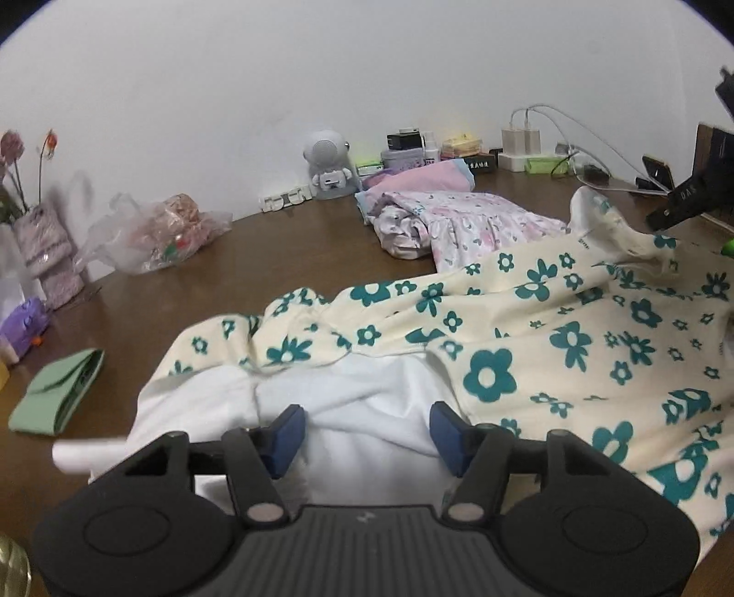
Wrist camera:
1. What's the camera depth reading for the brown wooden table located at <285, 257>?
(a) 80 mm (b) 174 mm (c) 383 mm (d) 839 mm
(c) 383 mm
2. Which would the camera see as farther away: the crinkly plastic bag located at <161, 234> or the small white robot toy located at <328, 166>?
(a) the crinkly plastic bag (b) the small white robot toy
(b) the small white robot toy
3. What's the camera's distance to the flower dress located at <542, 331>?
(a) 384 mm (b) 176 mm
(b) 176 mm
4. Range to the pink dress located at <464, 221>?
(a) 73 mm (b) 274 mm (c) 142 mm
(b) 274 mm
